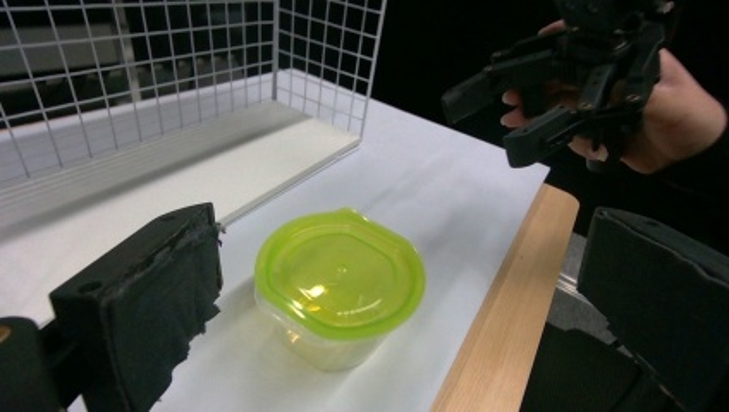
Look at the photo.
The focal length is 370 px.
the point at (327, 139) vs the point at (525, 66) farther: The point at (327, 139)
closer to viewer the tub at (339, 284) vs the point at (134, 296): The point at (134, 296)
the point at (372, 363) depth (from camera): 251 millimetres
